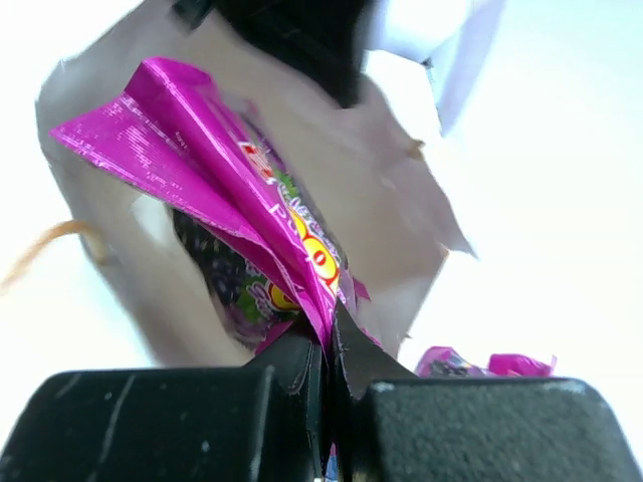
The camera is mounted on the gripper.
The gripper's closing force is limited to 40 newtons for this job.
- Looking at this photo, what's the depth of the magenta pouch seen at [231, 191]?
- 11.2 cm.
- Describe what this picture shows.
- A black gripper holds a shiny magenta packet in front of a pale bag on a white surface, with another magenta item lying to the right.
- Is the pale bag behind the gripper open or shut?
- Open
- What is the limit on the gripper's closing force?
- The closing force is limited to 40 newtons.
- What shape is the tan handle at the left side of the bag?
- Thin and curved
